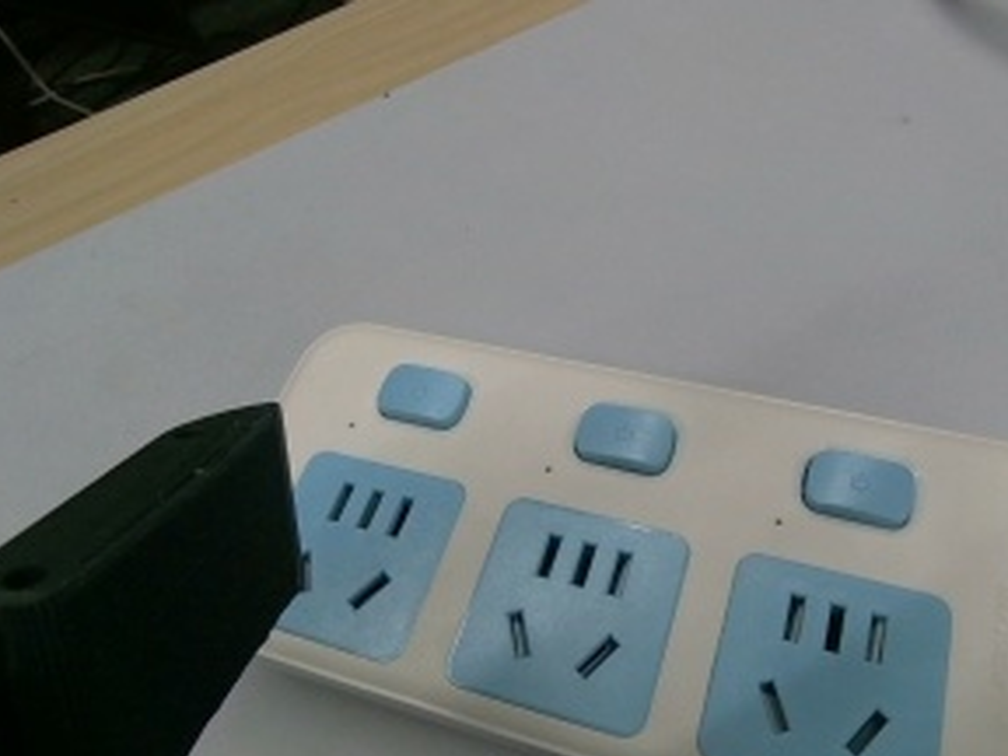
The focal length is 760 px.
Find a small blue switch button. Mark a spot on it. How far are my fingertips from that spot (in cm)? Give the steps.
Where the fingertips would meet: at (677, 433), depth ≈ 11.2 cm
Small blue switch button: at (628, 435), depth ≈ 14.1 cm
Forward = object depth - fingertip depth = 14.1 - 11.2 = 2.9 cm
Right of the fingertips ≈ -0.6 cm
Down from the fingertips ≈ 0.1 cm
Total distance = √(forward² + right² + down²) = √(2.9² + (-0.6)² + 0.1²) = 3.0 cm
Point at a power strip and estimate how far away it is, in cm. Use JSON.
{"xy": [673, 579], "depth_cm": 12.7}
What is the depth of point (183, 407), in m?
0.198
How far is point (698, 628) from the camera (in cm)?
12.3
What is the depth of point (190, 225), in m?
0.234
